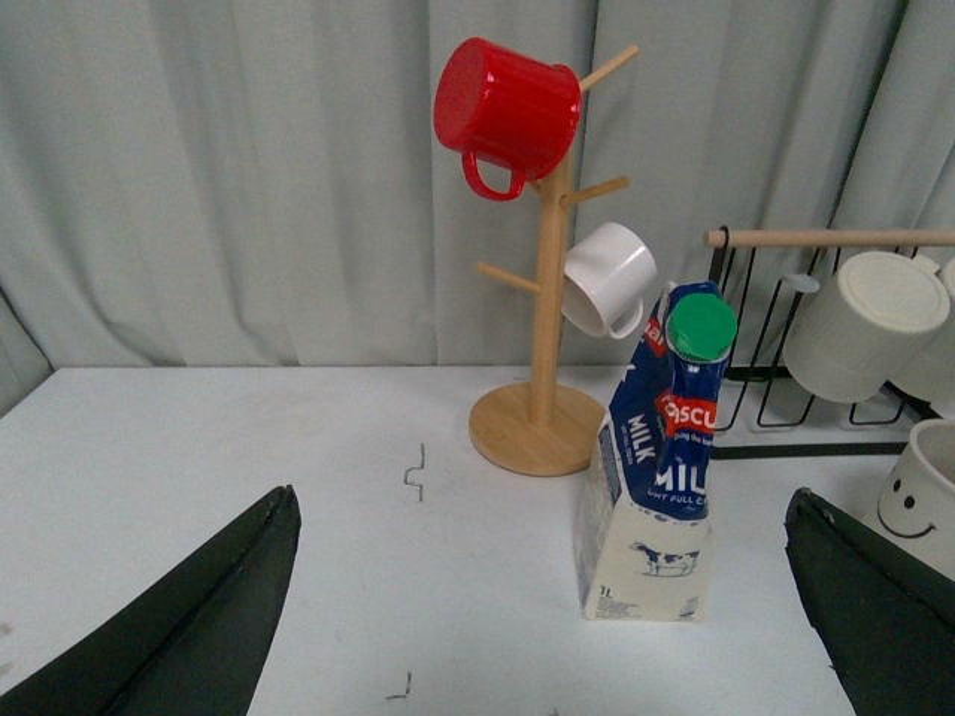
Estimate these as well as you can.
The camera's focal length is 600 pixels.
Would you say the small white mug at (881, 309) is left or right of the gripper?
Right.
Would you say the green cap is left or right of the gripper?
Right.
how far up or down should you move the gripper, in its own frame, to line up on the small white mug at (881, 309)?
Down by 9.9cm.
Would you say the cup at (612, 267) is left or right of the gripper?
Right.
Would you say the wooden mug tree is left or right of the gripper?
Right.
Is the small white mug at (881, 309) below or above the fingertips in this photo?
Above.
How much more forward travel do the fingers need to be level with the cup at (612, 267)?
35.0cm.
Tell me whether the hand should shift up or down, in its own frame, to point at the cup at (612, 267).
Down.
